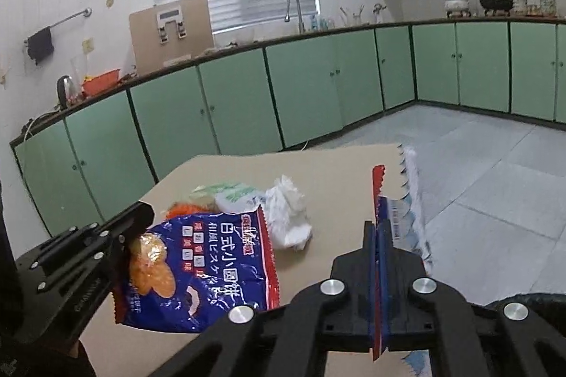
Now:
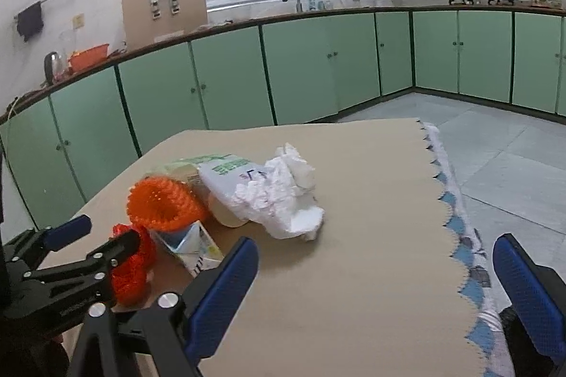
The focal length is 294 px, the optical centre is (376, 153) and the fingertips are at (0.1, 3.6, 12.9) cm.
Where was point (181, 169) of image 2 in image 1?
[202, 198]
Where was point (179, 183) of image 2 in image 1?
[201, 209]
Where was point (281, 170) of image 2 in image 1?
[278, 197]
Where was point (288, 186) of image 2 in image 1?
[283, 210]
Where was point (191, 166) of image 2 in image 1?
[209, 196]
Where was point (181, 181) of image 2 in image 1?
[202, 207]
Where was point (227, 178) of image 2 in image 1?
[237, 204]
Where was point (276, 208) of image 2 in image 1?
[273, 227]
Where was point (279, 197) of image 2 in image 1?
[276, 218]
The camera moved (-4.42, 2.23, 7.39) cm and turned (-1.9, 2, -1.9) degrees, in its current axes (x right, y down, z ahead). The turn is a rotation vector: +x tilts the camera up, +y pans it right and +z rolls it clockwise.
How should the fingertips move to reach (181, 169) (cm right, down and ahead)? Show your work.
In image 1: (202, 198)
Lens distortion: too large to triangulate
Depth by eye ~ 21.9 cm
Right of the camera ~ -17.3 cm
Down from the camera ~ 1.4 cm
From the fingertips = (right, down, depth) - fingertips = (-17.3, 1.4, 21.9) - (0.1, 3.6, 12.9) = (-17.4, -2.2, 9.0) cm
Is that point where the fingertips would close? no
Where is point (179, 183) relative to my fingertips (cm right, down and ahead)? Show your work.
In image 1: (201, 209)
Lens distortion: too large to triangulate
Depth by eye ~ 21.3 cm
Right of the camera ~ -17.0 cm
Down from the camera ~ 2.6 cm
From the fingertips = (right, down, depth) - fingertips = (-17.0, 2.6, 21.3) - (0.1, 3.6, 12.9) = (-17.1, -1.0, 8.4) cm
Is that point where the fingertips would close? no
